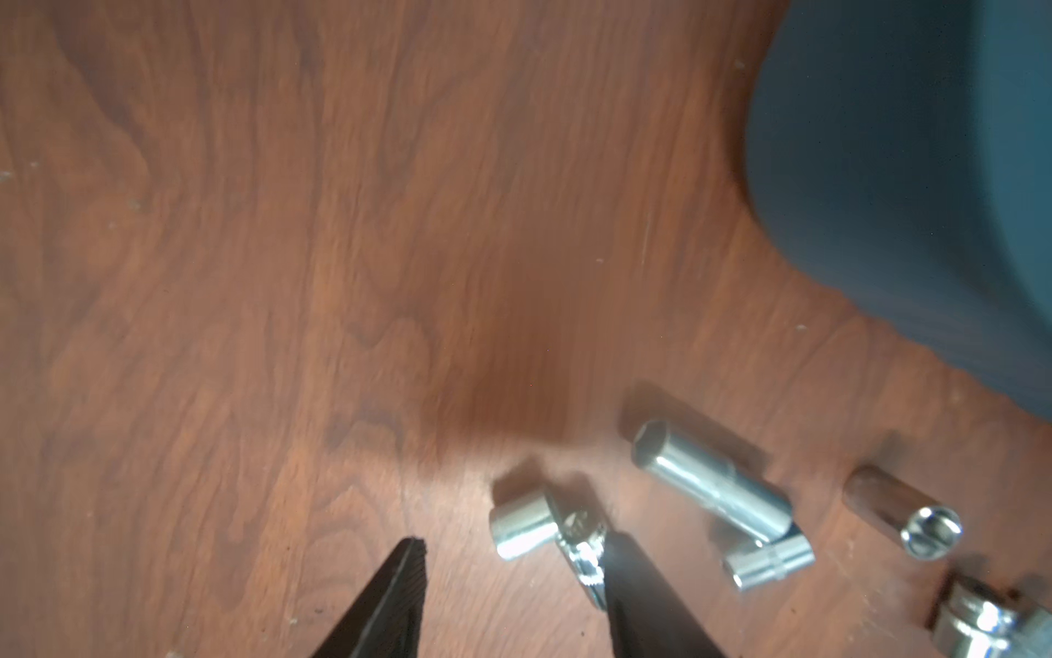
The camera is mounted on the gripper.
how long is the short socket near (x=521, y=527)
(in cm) Physically, the short socket near (x=521, y=527) is about 2.1 centimeters in length.
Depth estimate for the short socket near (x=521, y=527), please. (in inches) Relative to the camera, the short socket near (x=521, y=527) sits at a depth of 4.4 inches.
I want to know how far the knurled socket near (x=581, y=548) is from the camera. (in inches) Looking through the camera, the knurled socket near (x=581, y=548) is about 4.5 inches away.
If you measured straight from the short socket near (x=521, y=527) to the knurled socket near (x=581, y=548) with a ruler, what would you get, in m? Between the short socket near (x=521, y=527) and the knurled socket near (x=581, y=548), the distance is 0.020 meters.
